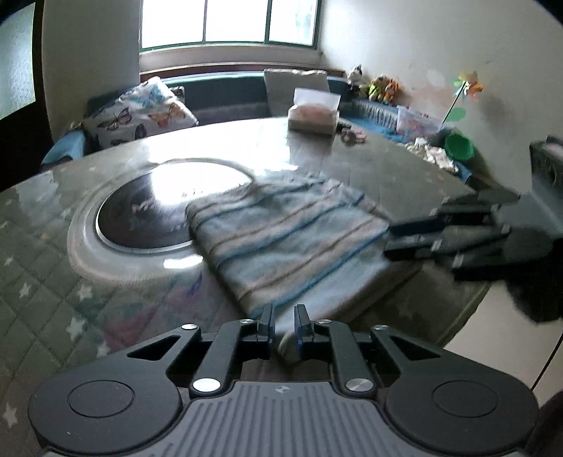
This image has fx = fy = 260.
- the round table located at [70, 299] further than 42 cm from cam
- Nope
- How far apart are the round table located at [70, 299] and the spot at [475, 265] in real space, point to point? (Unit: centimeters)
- 36.1 cm
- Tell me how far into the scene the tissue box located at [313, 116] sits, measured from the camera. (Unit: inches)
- 23.6 in
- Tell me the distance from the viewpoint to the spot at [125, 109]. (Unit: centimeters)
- 120.3 cm
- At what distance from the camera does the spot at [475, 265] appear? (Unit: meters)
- 0.142 m
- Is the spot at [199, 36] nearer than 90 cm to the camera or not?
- Nope
